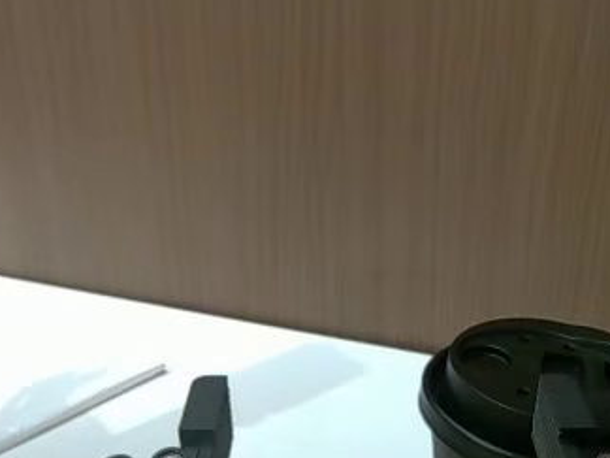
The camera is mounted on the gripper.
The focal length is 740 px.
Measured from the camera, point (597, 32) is 38 centimeters away.
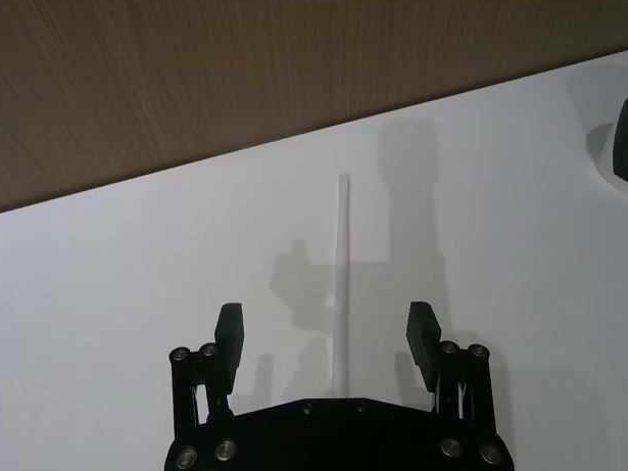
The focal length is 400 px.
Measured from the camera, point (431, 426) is 12 centimeters away.
